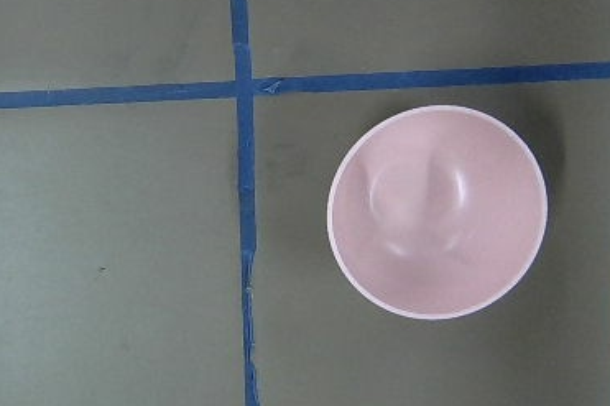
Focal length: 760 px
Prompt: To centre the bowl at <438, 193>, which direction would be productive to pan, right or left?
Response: right

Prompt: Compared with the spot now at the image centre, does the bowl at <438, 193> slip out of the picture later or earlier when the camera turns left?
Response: earlier

